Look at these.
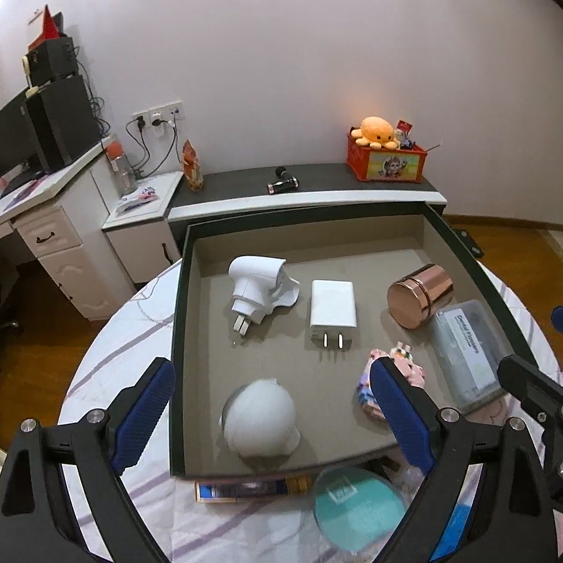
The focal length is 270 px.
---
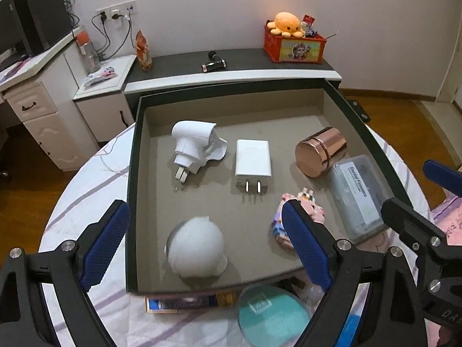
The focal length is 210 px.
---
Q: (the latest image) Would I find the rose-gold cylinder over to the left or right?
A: right
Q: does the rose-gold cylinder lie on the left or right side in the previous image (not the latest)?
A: right
